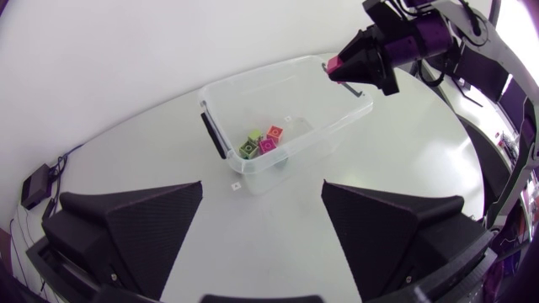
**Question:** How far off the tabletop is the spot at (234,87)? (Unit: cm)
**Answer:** 15.9cm

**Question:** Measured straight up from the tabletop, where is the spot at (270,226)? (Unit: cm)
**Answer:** 0.0cm

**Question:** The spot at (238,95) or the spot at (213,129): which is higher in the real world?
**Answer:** the spot at (213,129)

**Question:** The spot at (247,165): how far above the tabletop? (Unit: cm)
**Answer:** 17.3cm

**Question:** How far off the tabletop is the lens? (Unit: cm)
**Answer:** 37.8cm

